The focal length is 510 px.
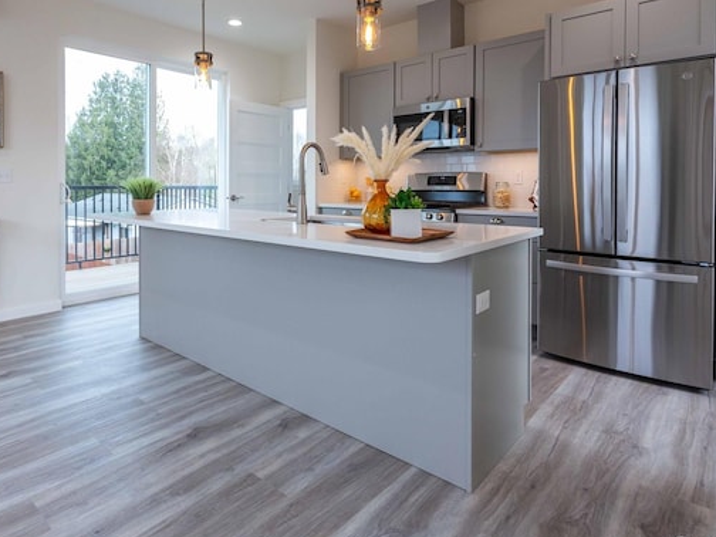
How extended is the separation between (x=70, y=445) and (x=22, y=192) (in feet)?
9.85

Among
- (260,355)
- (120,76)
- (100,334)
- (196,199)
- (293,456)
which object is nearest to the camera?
(293,456)

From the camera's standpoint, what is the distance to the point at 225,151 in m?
6.02

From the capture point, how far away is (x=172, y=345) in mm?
3479

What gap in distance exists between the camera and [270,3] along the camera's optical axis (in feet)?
15.3

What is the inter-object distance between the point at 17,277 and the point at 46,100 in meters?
1.58

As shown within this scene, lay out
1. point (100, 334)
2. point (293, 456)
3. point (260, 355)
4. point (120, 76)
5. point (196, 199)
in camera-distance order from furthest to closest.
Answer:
point (196, 199)
point (120, 76)
point (100, 334)
point (260, 355)
point (293, 456)

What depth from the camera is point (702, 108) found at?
2928mm

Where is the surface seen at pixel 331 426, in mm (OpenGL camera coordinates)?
(-130, -759, -2463)

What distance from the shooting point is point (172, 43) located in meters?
5.32

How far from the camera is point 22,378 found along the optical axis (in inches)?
115

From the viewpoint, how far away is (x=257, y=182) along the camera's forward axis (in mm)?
6228

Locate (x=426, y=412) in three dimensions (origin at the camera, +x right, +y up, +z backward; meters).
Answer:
(0.27, -0.58, -2.08)

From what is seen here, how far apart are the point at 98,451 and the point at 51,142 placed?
3378 millimetres

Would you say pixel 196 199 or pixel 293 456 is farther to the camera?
pixel 196 199

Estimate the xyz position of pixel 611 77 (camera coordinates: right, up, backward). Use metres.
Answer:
(1.50, 1.14, -3.18)

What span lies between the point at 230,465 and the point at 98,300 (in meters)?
3.58

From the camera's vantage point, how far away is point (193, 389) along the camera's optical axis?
9.36 feet

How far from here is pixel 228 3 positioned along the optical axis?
15.3 feet

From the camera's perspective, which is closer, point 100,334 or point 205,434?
point 205,434

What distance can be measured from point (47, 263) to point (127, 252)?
1.59 metres

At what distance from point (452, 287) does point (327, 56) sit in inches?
160

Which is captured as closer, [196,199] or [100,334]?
[100,334]
